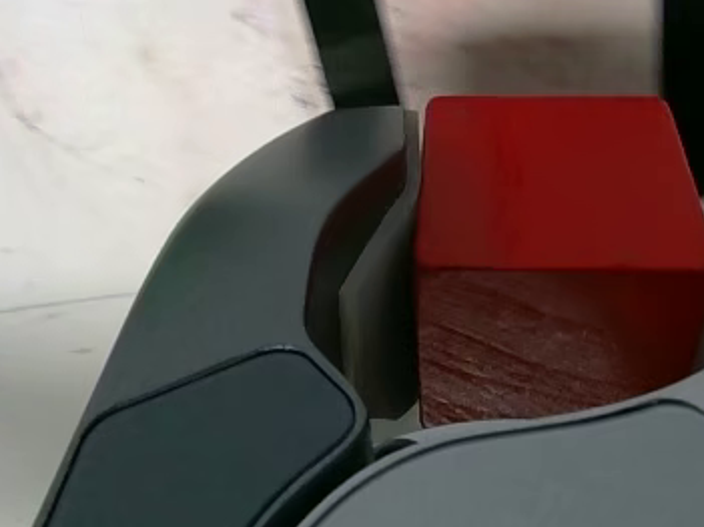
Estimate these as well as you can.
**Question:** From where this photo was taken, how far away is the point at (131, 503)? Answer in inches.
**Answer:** Its depth is about 2.7 inches.

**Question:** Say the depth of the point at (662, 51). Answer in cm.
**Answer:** It's about 17.8 centimeters away.

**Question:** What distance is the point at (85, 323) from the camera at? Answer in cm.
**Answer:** Looks like 25.0 centimeters.

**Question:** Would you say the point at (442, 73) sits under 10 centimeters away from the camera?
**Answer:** nope

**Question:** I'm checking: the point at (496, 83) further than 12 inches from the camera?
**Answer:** nope

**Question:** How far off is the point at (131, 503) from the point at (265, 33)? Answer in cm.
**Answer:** Best guess: 13.6 centimeters.

